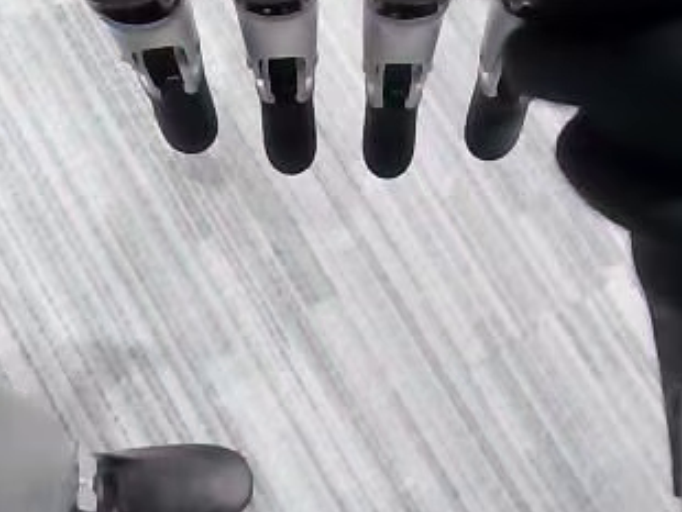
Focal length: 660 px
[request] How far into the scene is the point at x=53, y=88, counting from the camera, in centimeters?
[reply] The depth is 59.1 cm.
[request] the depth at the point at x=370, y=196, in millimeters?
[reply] Approximately 619 mm.
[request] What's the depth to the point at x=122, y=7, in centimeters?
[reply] 12.4 cm.
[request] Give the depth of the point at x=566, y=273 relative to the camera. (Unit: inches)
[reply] Depth: 25.2 in.
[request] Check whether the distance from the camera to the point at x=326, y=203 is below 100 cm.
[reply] yep
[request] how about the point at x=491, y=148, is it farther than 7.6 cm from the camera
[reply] yep
